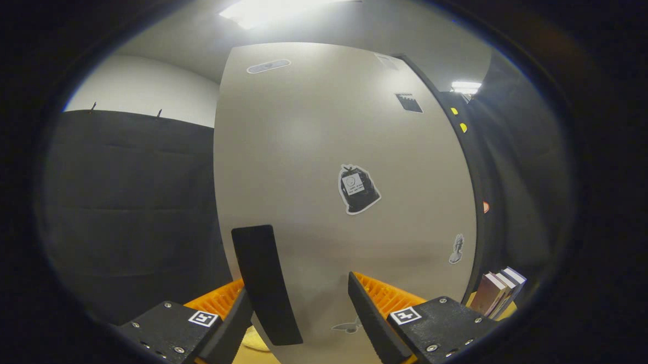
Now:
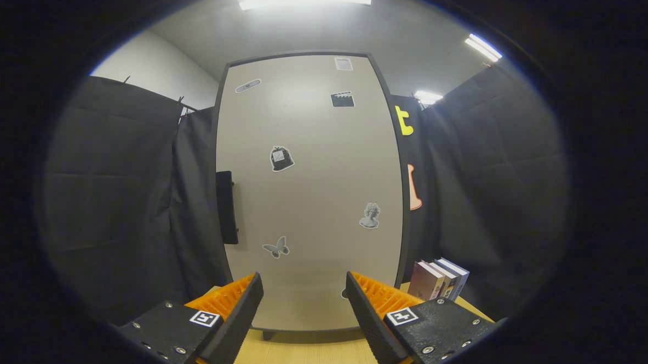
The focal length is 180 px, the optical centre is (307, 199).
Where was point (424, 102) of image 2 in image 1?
[466, 94]
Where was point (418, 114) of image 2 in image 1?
[466, 108]
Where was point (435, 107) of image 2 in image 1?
[477, 98]
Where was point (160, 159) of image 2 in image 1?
[201, 188]
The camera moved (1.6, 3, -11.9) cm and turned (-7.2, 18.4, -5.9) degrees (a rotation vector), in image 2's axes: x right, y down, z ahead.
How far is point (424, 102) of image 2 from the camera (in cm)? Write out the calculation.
Match in image 1: (466, 94)
Lens distortion: too large to triangulate
Depth ≈ 88.7 cm
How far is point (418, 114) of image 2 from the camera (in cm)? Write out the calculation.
Match in image 1: (466, 108)
Lens distortion: too large to triangulate
Depth ≈ 90.9 cm
